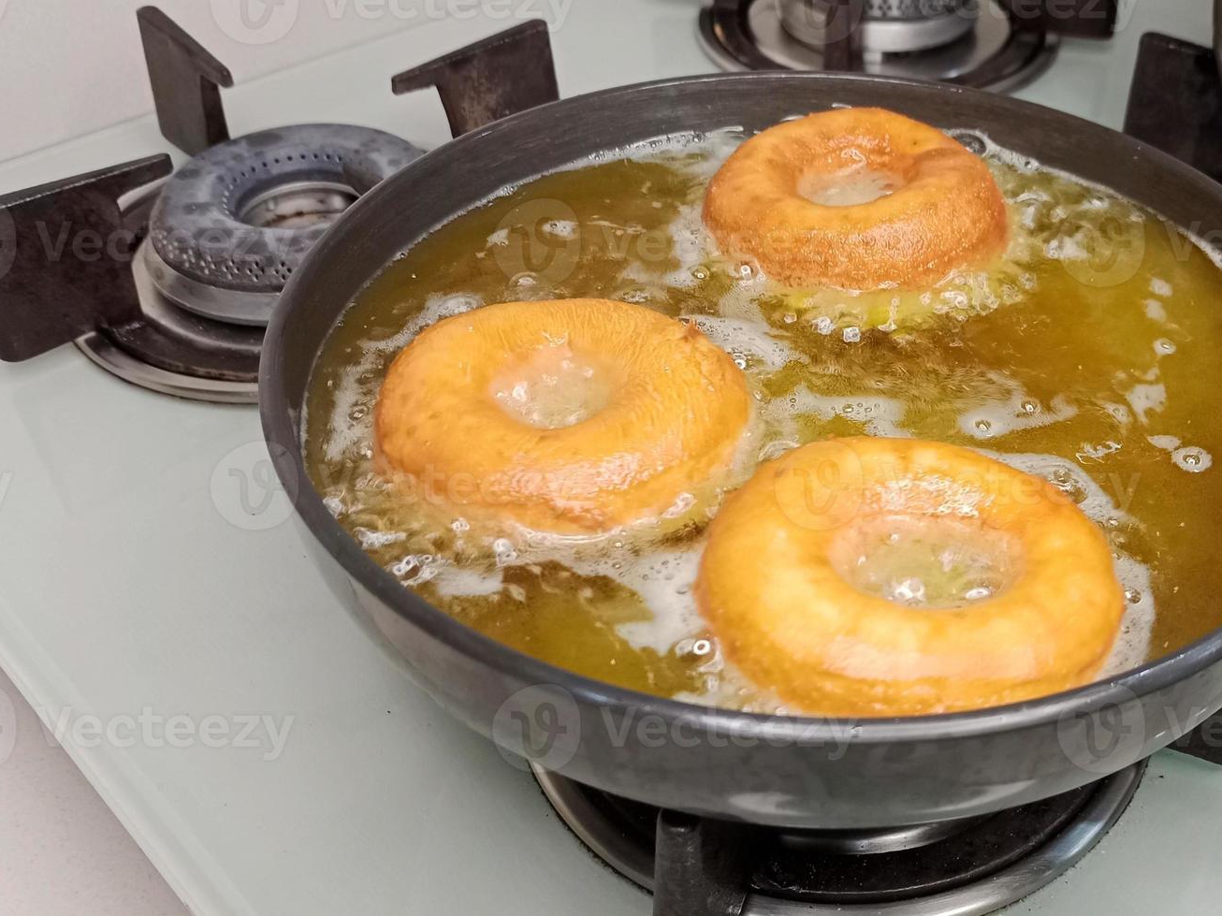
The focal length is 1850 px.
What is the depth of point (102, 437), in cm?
56.1
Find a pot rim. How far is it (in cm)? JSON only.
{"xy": [797, 723], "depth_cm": 34.4}
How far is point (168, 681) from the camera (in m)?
0.49
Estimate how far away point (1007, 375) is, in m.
0.50
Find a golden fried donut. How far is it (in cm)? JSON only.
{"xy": [893, 615], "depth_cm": 38.9}
